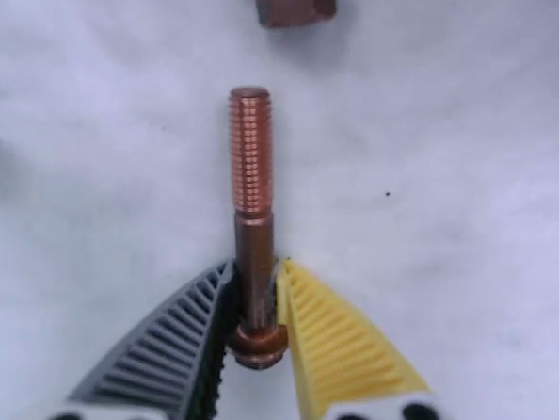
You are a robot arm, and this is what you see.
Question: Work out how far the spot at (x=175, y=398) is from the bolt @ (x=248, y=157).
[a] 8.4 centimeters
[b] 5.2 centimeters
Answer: b

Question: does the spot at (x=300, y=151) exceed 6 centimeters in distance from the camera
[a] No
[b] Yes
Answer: b

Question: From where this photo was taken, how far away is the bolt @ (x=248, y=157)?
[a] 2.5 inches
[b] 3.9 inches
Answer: b

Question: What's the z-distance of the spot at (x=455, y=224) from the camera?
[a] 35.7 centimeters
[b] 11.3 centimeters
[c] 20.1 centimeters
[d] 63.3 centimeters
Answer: b

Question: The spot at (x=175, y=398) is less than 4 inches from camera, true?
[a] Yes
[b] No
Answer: a

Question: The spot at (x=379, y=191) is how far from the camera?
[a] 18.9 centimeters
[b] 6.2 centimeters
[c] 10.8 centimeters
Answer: c

